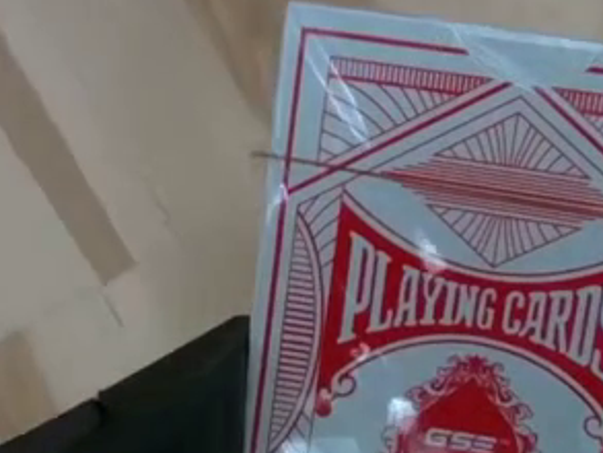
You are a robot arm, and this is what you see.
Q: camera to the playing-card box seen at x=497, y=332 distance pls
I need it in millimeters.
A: I'd say 87 mm.
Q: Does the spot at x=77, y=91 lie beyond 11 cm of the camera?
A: yep
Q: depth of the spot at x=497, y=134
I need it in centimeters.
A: The spot at x=497, y=134 sits about 8.5 cm away.
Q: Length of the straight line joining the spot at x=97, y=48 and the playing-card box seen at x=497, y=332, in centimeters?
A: Best guess: 13.4 cm.
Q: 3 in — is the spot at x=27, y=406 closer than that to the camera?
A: nope
